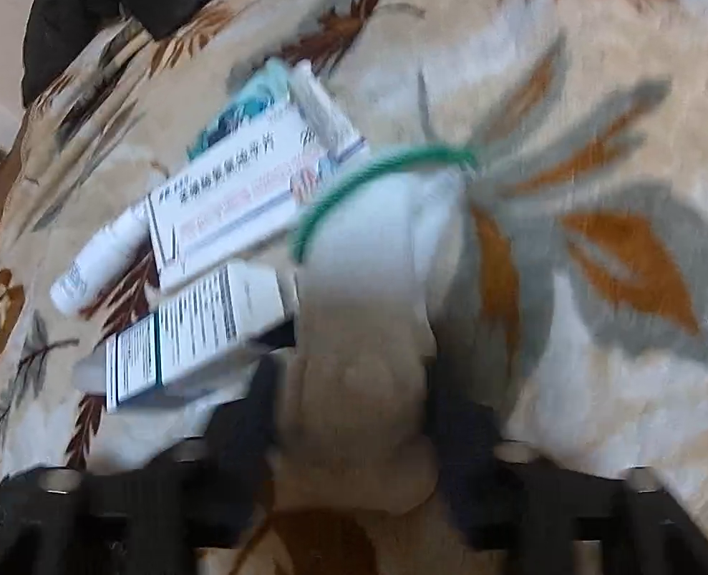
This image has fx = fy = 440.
(1) Which one is closer to the lens, the spot at pixel [33, 392] or the spot at pixel [482, 272], in this image?
Solution: The spot at pixel [482, 272]
(2) Estimate the distance that separates the spot at pixel [482, 272] and the spot at pixel [606, 14]. Give it in cm.
Solution: ~13.6 centimeters
(3) depth of the spot at pixel [302, 382]
Give it in cm.
Solution: ~11.0 centimeters
(4) quick q: the spot at pixel [434, 400] under 4 centimeters from the cam?
Solution: Nope
(5) I want to know how far the spot at pixel [606, 14] is from the camera. Give it in cm.
Solution: ~14.4 centimeters
(6) What's the z-distance of the spot at pixel [674, 262] from the camera (cm)?
Solution: ~10.6 centimeters
